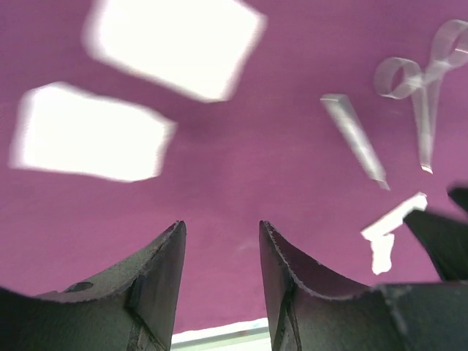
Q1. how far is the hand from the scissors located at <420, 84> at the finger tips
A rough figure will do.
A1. 17 centimeters

